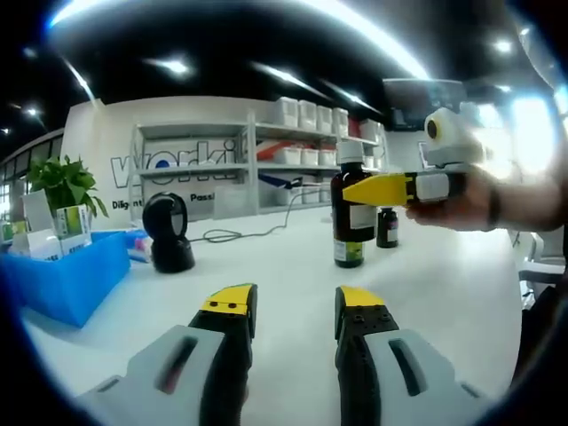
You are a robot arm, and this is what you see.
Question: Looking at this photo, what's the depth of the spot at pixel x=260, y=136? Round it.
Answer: 218 centimetres

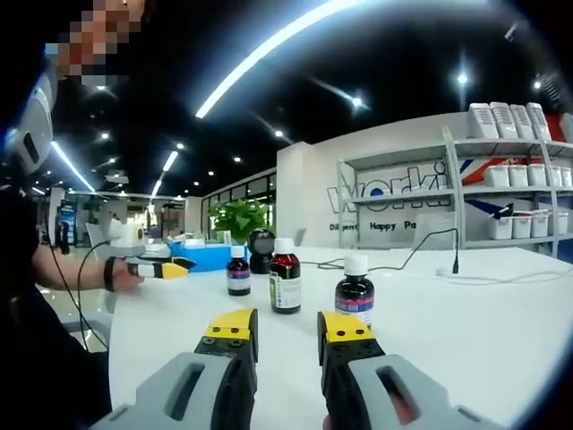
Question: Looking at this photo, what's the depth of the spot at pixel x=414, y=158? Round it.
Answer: 205 centimetres

